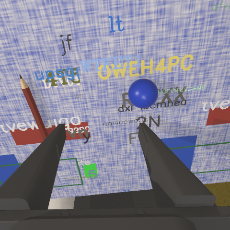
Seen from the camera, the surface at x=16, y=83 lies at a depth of 200 mm.
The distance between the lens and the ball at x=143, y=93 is 185 mm.
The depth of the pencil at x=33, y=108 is 209 mm.
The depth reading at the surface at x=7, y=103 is 212 mm.
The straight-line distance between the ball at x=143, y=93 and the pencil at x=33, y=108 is 131 mm.
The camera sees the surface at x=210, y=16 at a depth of 183 mm.
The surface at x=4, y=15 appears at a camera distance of 166 mm.
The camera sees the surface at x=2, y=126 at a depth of 228 mm.
